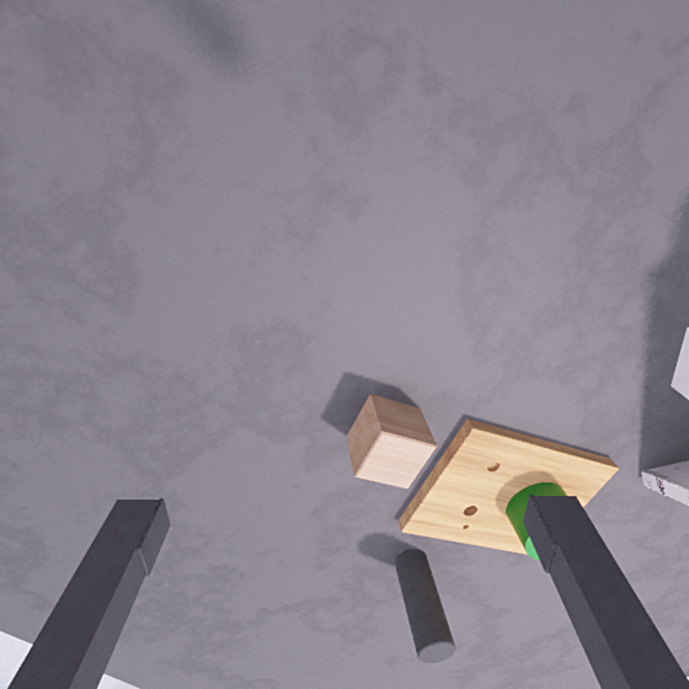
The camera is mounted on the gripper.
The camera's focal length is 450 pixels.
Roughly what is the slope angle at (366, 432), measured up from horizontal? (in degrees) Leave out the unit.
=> 90
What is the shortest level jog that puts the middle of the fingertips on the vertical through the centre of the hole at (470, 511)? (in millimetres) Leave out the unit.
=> 235
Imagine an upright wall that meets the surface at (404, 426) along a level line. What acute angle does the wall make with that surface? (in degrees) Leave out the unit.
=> 0
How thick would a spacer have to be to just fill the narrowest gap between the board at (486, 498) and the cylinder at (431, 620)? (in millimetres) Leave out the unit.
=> 29
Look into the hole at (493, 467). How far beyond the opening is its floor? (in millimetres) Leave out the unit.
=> 4
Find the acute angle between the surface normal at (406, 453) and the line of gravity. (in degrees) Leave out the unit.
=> 0
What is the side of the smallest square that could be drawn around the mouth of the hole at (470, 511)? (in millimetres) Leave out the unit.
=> 12
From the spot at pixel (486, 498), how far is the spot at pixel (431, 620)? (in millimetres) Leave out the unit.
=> 101
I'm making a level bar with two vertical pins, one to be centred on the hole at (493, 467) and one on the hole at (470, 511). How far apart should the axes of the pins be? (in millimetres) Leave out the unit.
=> 49
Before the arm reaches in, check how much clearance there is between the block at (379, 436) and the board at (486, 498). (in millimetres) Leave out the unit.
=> 39
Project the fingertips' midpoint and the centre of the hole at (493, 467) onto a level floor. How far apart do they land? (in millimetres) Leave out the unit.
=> 203
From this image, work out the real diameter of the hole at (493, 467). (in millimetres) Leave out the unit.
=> 10
